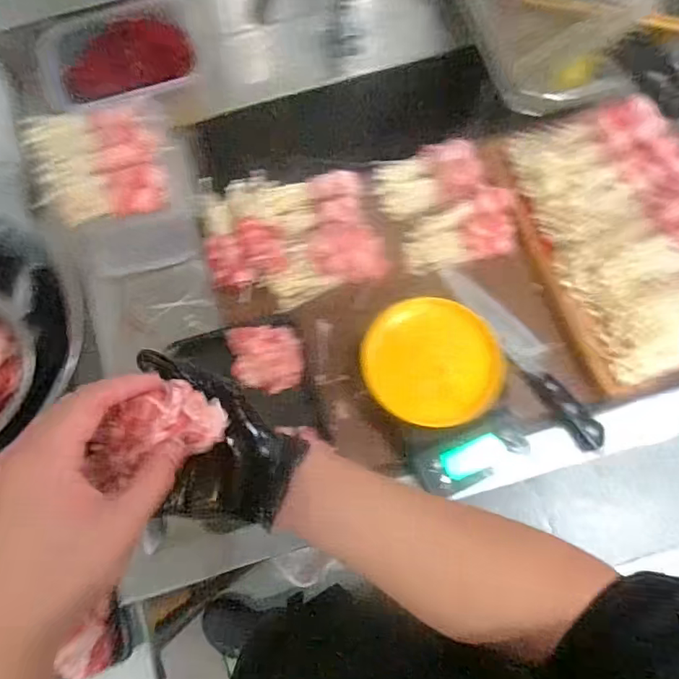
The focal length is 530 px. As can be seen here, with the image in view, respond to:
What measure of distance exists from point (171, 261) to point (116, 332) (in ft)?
0.366

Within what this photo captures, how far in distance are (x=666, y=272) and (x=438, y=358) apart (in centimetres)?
25.3

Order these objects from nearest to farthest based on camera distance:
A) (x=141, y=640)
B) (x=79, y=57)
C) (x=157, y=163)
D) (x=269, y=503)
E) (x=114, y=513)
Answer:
(x=114, y=513) < (x=269, y=503) < (x=141, y=640) < (x=157, y=163) < (x=79, y=57)

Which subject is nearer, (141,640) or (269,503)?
(269,503)

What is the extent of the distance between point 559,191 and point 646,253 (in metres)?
0.131

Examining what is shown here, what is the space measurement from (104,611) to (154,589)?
5.4 centimetres

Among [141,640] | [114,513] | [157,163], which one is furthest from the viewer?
[157,163]

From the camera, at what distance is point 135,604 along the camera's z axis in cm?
53.7

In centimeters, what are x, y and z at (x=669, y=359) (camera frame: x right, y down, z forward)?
(36.7, 2.8, 61.9)

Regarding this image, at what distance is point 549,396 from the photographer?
62.4 centimetres

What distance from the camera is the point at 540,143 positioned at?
0.705 metres

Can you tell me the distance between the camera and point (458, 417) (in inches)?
22.88

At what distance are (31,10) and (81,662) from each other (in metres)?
0.752

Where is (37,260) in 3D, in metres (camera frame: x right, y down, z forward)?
(-0.370, -0.092, 0.631)

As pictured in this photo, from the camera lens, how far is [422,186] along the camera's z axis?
70.3cm

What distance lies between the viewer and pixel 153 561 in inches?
21.48

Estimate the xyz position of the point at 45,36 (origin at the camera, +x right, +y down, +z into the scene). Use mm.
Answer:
(-370, -372, 678)

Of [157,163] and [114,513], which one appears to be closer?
[114,513]

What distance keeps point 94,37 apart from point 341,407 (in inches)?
22.65

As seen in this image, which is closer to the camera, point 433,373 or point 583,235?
point 433,373

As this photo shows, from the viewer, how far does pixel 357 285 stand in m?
0.663

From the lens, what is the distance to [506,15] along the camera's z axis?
2.462 feet

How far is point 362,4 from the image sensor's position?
32.67 inches
